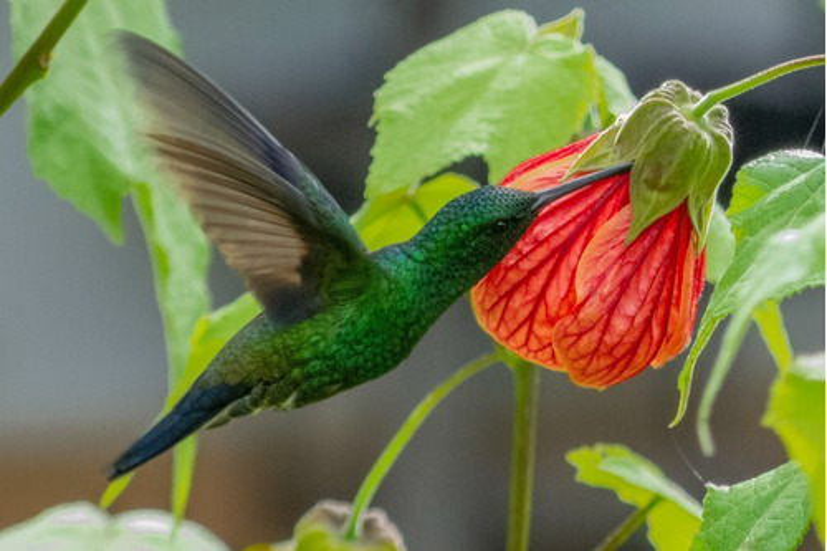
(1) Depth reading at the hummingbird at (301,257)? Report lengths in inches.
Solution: 14.4
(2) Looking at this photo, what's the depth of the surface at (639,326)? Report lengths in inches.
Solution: 14.9
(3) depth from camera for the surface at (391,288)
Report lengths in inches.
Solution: 14.4
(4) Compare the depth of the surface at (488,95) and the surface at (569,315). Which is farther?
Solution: surface at (488,95)
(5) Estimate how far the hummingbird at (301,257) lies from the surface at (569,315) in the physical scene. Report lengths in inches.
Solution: 2.3
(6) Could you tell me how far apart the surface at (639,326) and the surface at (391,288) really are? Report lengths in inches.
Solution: 2.0
